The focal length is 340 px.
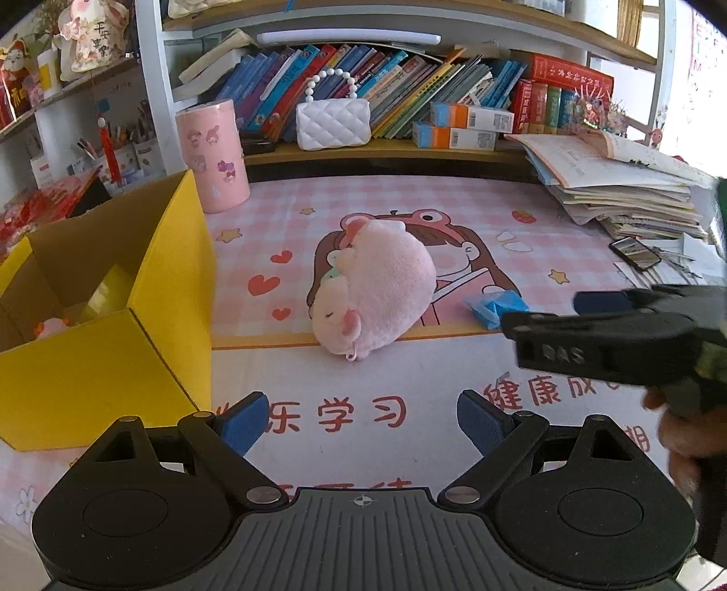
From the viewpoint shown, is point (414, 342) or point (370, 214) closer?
point (414, 342)

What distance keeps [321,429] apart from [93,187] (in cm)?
70.3

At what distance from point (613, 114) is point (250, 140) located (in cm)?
73.6

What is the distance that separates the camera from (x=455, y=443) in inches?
8.33

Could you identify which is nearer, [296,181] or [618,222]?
[618,222]

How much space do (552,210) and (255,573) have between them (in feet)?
1.846

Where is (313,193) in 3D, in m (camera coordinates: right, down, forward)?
(-0.078, -0.185, 0.492)

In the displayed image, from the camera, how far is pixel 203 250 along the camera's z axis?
301 millimetres

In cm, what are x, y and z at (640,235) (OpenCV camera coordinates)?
(42.9, -12.3, 38.8)

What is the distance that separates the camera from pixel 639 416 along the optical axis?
0.208 m

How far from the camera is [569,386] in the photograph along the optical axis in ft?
0.778

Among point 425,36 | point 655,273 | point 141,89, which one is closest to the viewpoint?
point 655,273

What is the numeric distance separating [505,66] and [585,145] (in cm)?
22.8

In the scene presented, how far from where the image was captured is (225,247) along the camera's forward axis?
15.35 inches

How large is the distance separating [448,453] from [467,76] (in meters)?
0.614

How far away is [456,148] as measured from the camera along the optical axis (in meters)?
0.539

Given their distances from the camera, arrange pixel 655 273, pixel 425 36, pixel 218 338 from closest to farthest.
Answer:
pixel 218 338 < pixel 655 273 < pixel 425 36

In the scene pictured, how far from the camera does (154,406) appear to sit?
0.185m

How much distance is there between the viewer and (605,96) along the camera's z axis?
18.86 inches

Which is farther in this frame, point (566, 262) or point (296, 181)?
point (296, 181)

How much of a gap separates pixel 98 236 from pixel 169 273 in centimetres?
19.0

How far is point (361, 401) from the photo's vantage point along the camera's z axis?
0.238 meters

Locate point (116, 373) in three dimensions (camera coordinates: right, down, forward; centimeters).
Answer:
(-14.4, 3.4, 15.6)
